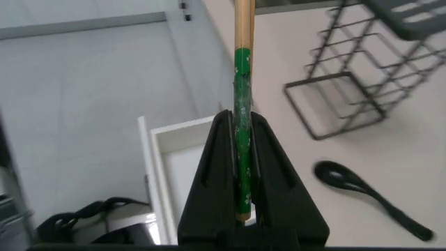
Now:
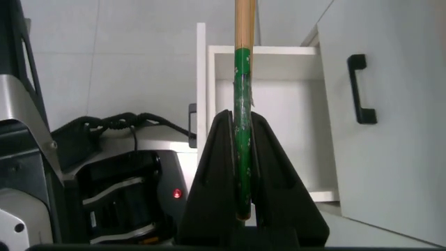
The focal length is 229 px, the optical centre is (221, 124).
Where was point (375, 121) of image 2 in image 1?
hidden
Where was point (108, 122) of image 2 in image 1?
[80, 213]
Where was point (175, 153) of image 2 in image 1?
[144, 224]
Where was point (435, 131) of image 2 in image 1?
hidden
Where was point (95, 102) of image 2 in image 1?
[62, 203]
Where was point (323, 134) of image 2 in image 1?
hidden
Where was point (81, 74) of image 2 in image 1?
[47, 181]
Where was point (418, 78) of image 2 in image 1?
hidden
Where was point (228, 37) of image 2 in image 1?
[174, 120]
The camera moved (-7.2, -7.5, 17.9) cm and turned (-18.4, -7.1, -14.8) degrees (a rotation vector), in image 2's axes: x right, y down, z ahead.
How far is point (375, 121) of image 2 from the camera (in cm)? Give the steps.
Match in image 1: hidden, so can't triangulate
Depth ≈ 30.9 cm
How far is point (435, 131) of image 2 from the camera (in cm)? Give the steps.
Match in image 1: hidden, so can't triangulate
Depth ≈ 22.8 cm
